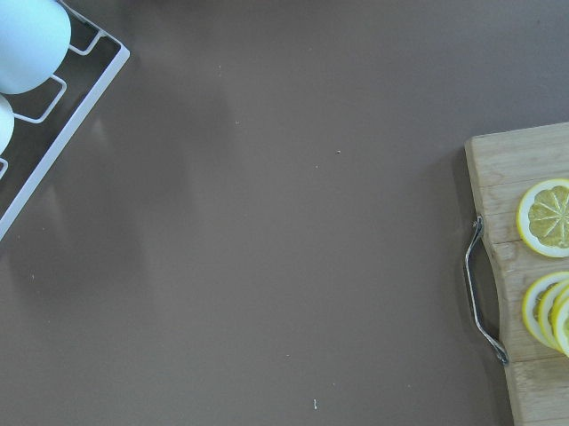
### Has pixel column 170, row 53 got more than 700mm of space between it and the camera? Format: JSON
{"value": false}

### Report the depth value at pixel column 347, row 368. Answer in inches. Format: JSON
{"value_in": 13.2}

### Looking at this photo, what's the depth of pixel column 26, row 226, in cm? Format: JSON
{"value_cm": 36.7}

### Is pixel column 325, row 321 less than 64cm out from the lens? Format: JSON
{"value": true}

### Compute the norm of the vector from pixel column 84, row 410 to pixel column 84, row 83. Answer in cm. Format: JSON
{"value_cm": 28.4}

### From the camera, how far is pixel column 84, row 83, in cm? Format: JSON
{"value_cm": 36.4}

